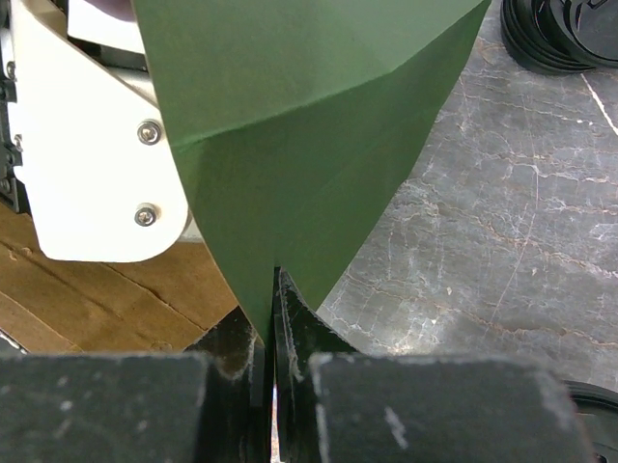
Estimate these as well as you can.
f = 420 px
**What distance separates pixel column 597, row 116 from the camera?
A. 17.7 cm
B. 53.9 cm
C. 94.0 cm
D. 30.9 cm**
D. 30.9 cm

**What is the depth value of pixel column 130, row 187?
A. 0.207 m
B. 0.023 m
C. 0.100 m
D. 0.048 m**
C. 0.100 m

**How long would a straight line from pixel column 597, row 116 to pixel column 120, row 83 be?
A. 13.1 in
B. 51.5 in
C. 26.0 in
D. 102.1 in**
A. 13.1 in

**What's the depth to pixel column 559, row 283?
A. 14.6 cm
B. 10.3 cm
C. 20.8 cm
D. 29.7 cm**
D. 29.7 cm

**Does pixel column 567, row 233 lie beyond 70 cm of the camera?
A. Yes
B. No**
B. No

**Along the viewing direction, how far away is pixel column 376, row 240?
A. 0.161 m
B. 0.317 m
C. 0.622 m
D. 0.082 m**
B. 0.317 m

